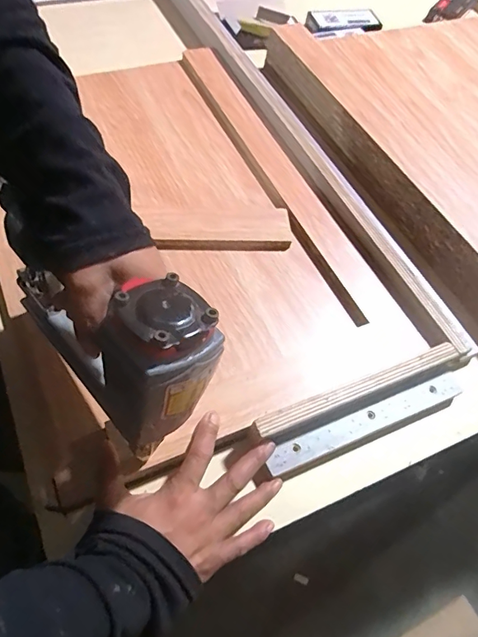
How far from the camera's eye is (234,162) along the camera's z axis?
60.2 centimetres

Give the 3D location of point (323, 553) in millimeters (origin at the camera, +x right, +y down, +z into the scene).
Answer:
(222, 623, 1136)

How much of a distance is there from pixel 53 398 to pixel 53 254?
0.186 metres

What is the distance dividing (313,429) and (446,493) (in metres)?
1.065

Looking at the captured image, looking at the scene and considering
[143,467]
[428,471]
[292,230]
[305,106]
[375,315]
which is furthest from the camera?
[428,471]

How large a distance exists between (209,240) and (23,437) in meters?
0.284

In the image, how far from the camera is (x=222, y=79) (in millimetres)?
671

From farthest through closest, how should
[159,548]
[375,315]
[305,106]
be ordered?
1. [305,106]
2. [375,315]
3. [159,548]

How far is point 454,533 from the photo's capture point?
3.871 ft

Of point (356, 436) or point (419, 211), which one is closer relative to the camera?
point (356, 436)

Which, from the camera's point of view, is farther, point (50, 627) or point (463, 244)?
point (463, 244)

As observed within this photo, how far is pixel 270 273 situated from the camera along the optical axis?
51.2 centimetres

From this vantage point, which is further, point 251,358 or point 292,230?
point 292,230

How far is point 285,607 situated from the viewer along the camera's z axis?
102.7 centimetres

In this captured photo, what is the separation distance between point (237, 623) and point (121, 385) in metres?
0.980

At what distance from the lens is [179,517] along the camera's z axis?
1.094 ft

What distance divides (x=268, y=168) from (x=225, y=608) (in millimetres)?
975

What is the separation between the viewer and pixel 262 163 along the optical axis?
59.8cm

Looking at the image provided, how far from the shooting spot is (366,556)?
3.757ft

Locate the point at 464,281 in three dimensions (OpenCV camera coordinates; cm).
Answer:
(25.7, -4.1, 52.4)

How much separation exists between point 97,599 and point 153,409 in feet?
0.420

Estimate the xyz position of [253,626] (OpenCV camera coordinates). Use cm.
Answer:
(3.4, 72.0, 98.2)

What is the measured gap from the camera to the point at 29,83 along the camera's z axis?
0.268m
